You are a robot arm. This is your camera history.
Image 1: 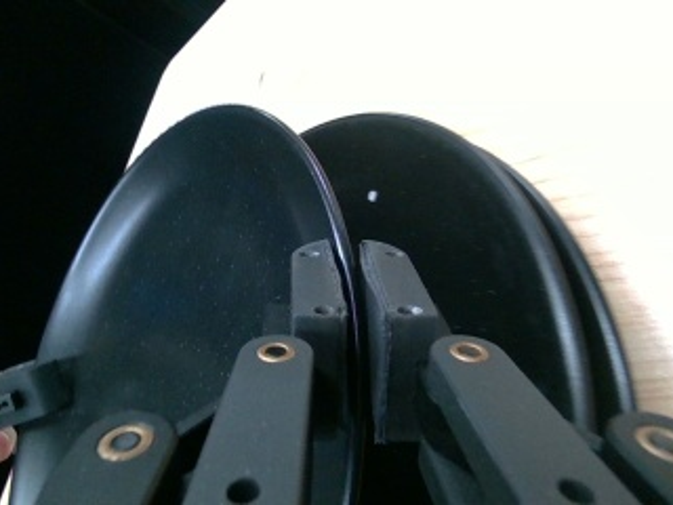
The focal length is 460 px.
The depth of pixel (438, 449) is seven centimetres.
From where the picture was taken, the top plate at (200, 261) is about nineteen centimetres away.
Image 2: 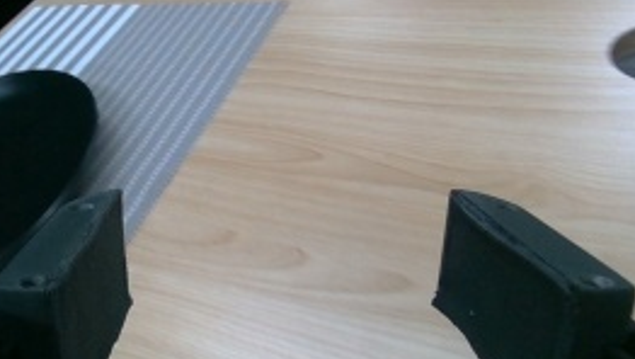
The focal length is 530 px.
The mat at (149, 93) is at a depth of thirty-seven centimetres.
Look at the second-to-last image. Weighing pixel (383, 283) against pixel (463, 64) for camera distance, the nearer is pixel (383, 283).
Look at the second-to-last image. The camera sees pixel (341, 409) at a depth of eight centimetres.
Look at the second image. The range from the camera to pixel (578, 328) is seven centimetres.
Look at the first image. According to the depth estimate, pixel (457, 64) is twenty centimetres from the camera.
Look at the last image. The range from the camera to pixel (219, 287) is twenty-five centimetres.
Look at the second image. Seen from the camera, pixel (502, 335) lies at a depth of nine centimetres.
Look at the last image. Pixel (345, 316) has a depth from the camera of twenty-three centimetres.
